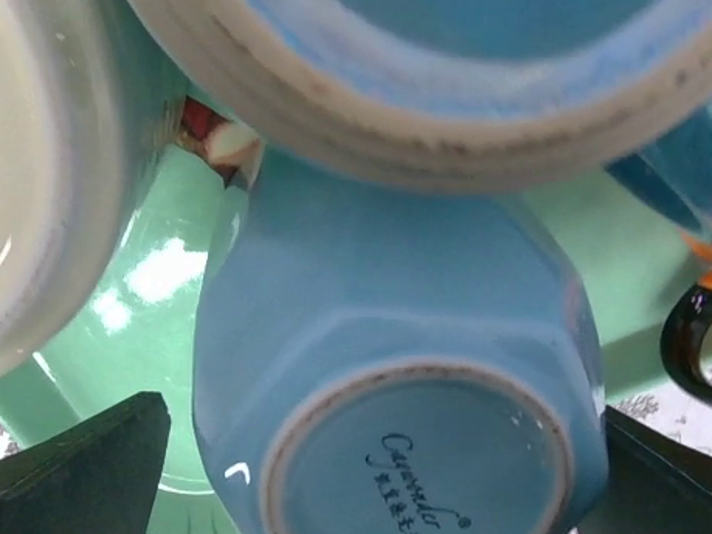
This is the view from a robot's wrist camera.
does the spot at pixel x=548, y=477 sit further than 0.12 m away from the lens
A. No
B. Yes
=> A
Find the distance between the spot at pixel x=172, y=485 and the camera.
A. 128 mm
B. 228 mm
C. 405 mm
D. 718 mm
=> B
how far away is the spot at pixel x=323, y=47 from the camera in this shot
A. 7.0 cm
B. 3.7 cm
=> A
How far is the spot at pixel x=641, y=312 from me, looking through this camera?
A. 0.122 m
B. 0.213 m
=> B
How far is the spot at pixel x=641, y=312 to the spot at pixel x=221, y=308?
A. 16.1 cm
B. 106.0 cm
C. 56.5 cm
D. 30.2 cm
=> A
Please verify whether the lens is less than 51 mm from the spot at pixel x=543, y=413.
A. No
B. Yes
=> A
